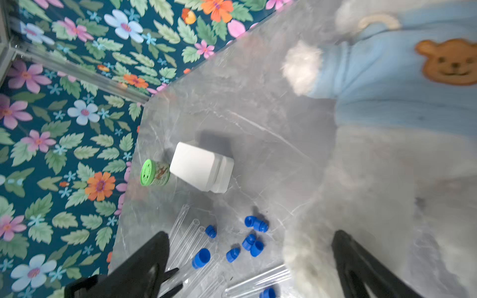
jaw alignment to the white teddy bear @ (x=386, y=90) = Right: 11 cm and up: 6 cm.
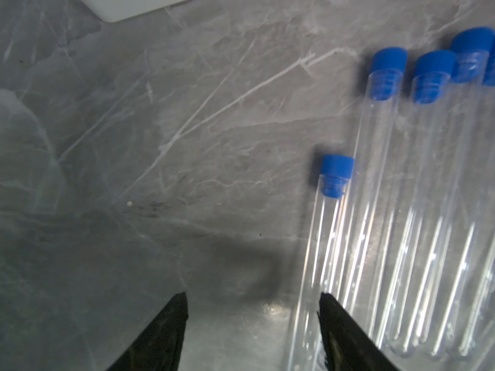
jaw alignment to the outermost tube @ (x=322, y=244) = Right: 4 cm and up: 1 cm.
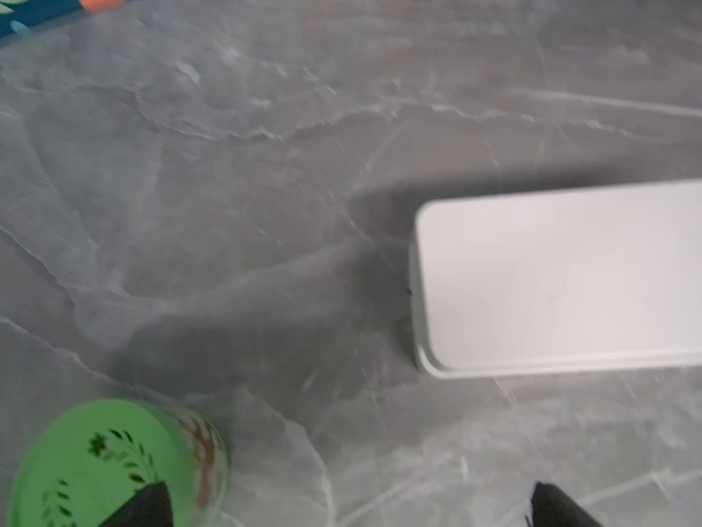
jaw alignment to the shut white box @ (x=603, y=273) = Right: 10 cm and up: 3 cm.
